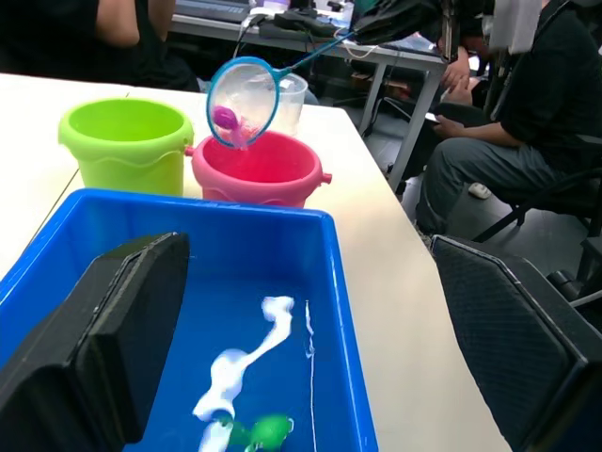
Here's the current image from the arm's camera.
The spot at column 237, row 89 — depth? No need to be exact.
Around 29 centimetres.
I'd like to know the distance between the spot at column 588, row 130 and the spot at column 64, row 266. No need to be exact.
Around 129 centimetres.
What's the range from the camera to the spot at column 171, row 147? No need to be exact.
Around 31 centimetres.
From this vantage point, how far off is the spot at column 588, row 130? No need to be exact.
Around 103 centimetres.
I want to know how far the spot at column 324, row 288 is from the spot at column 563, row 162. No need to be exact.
Around 117 centimetres.
